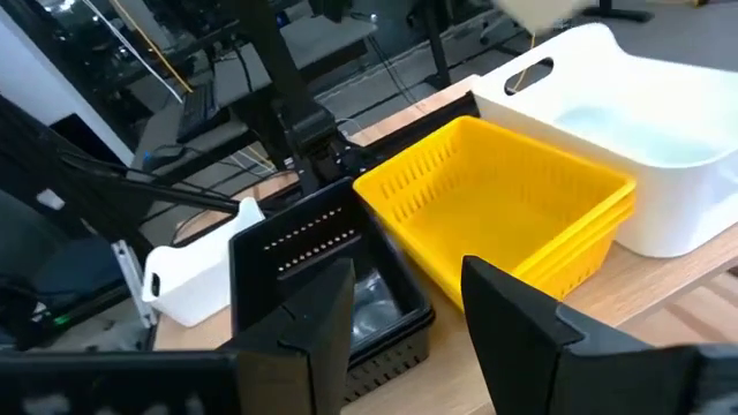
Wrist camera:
the white basket at x=634, y=111 forward separation from the gripper tips along the gripper's axis	26.4 centimeters
forward distance from the gripper tips along the gripper's axis to the black basket at x=326, y=229	20.3 centimeters
the black basket at x=326, y=229 lateral side vs the fingertips	left
planar fingertip move to the white basket at x=634, y=111	23.1 centimeters to the right, 1.9 centimeters up
